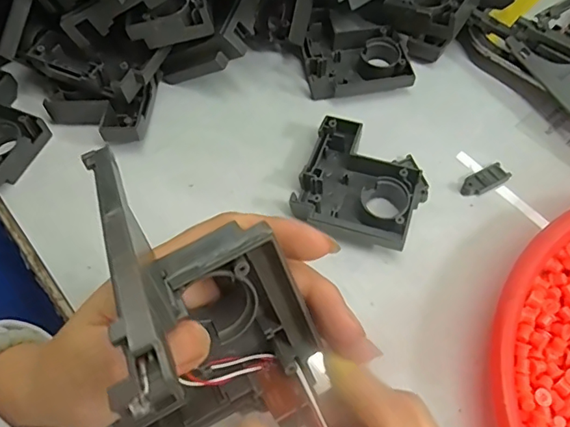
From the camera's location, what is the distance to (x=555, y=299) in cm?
28.1

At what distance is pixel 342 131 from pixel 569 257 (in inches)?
6.39

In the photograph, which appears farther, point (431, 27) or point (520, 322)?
point (431, 27)

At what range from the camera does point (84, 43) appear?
34.6cm

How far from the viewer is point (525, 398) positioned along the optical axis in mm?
260

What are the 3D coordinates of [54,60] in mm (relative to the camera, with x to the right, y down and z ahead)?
(-165, -110, 354)

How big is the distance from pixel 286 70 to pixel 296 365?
26.8 centimetres

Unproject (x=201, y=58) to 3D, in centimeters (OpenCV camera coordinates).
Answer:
(-6.0, -11.3, 35.9)

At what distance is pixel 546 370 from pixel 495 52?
23.6 cm

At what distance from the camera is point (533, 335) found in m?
0.27

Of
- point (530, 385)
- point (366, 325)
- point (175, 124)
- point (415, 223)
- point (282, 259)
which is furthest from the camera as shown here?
point (175, 124)

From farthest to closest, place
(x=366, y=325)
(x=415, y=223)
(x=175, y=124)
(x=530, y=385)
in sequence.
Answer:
(x=175, y=124), (x=415, y=223), (x=366, y=325), (x=530, y=385)

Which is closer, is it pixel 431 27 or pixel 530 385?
pixel 530 385

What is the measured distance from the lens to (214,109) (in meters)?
0.38

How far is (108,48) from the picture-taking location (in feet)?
1.16

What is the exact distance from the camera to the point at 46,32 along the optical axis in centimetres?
35.2

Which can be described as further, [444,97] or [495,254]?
[444,97]

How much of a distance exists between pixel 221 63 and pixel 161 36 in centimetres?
4.4

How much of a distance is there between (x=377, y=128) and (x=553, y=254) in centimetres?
14.6

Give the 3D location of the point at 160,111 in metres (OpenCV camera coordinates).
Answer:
(-0.096, -0.079, 0.383)

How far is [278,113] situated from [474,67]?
16.2 centimetres

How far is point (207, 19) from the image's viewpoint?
33.4 centimetres

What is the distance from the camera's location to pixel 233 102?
1.249ft
